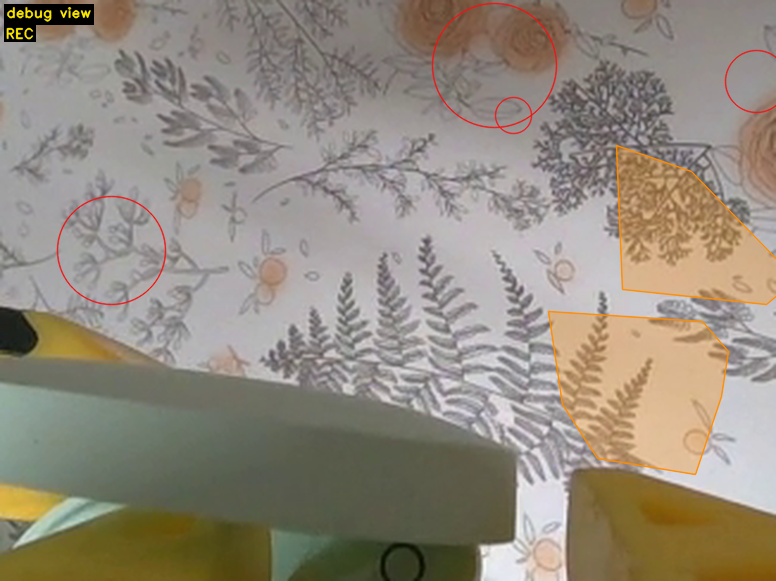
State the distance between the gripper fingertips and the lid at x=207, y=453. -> 1.2 inches
